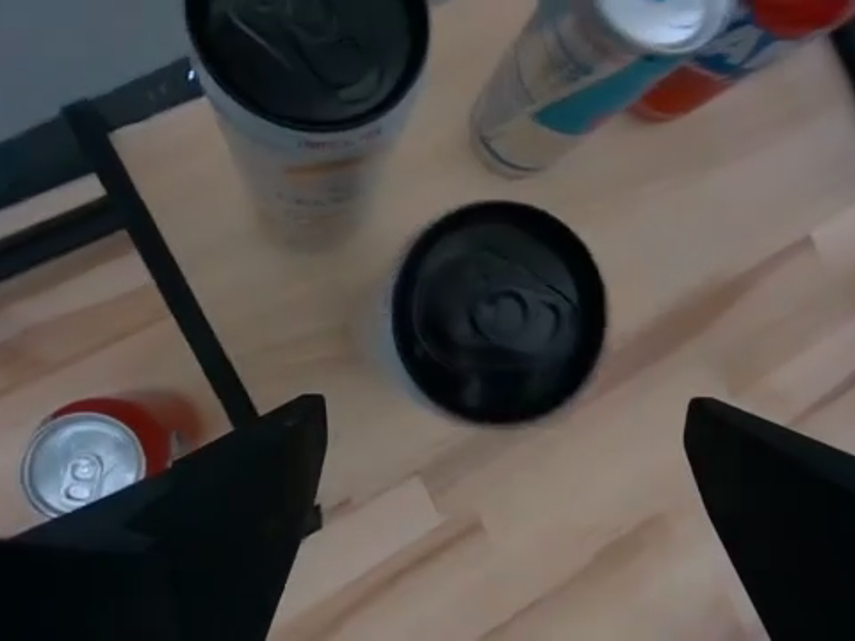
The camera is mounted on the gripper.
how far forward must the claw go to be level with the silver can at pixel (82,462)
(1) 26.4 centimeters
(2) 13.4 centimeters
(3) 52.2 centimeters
(2) 13.4 centimeters
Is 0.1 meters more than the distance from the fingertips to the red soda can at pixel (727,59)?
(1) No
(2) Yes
(1) No
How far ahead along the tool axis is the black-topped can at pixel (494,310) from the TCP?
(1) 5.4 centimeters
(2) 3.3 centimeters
(2) 3.3 centimeters
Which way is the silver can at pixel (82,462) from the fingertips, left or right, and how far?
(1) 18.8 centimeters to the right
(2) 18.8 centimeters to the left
(2) 18.8 centimeters to the left
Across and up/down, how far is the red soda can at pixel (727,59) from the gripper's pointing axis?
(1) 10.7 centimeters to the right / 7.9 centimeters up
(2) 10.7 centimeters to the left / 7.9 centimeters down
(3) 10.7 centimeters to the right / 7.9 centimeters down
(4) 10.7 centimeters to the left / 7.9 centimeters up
(1) 10.7 centimeters to the right / 7.9 centimeters up
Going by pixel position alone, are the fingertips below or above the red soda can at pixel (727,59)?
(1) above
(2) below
(2) below
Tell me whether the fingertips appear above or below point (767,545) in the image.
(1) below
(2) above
(2) above
